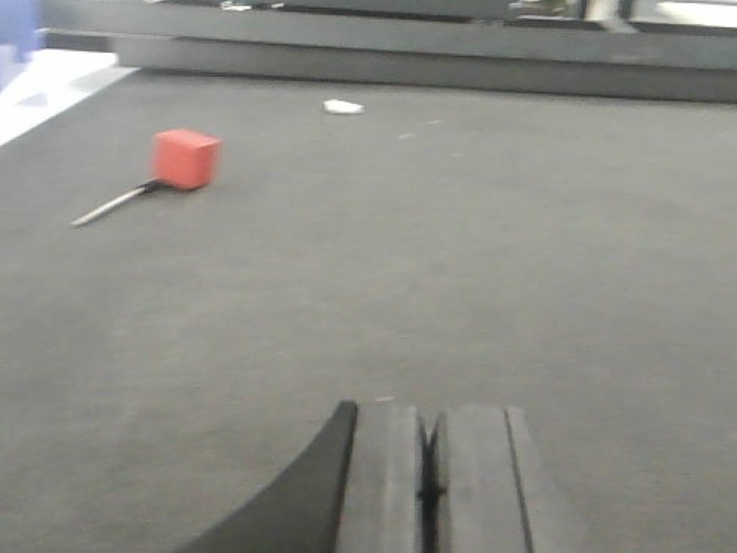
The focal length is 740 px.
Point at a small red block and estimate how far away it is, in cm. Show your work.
Pixel: (184, 155)
Edges: (177, 188), (189, 132)
Span in pixels = √((189 − 177)² + (188 − 132)²) = 57 px
Physical span ≈ 4.6 cm
Distance = focal length × physical span / span in pixels = 740 × 4.6 / 57 = 59.7 cm
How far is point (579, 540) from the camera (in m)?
0.087
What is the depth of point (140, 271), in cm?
46.7
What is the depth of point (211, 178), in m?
0.614
